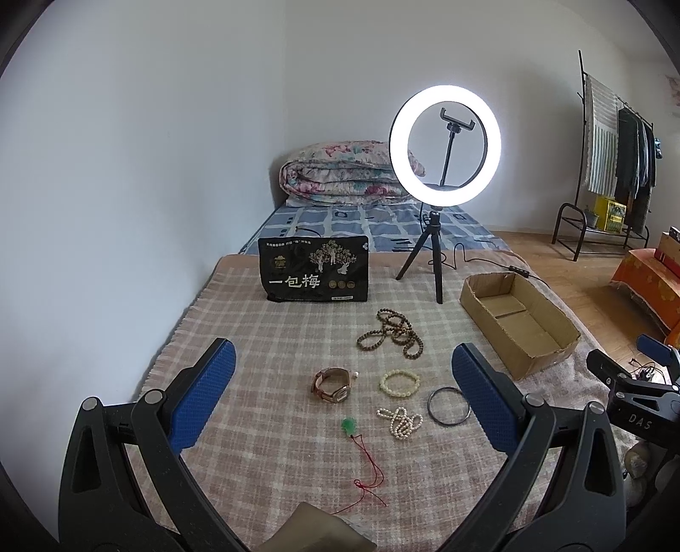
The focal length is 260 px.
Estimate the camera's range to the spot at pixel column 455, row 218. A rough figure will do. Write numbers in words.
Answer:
One thousand one hundred fifty-nine millimetres
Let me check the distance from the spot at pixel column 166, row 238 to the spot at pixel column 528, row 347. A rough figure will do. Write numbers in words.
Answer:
Seven hundred eighty-four millimetres
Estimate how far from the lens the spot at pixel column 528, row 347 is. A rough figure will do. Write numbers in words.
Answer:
Three hundred ninety-six millimetres
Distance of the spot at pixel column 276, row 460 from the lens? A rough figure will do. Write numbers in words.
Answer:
Two hundred sixty-six millimetres
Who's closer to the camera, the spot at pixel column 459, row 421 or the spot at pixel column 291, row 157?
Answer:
The spot at pixel column 459, row 421
